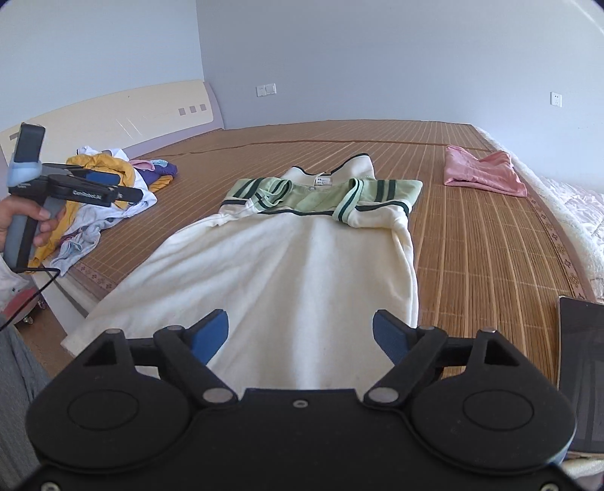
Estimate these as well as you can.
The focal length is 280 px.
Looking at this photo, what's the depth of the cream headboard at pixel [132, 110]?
149.3 cm

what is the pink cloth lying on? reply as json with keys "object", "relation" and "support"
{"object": "pink cloth", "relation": "on", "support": "brown woven mat"}

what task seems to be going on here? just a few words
folding a shirt

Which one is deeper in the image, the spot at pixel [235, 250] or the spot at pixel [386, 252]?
the spot at pixel [235, 250]

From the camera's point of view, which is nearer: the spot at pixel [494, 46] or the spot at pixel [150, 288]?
the spot at pixel [150, 288]

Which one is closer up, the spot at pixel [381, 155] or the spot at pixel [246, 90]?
the spot at pixel [381, 155]

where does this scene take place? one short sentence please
it's in a bedroom, on a bed covered with a brown woven mat.

